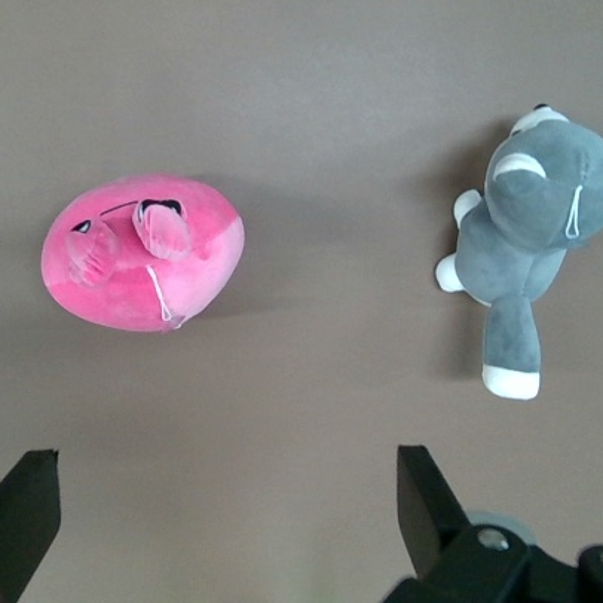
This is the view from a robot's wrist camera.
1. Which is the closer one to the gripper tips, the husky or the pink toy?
The pink toy.
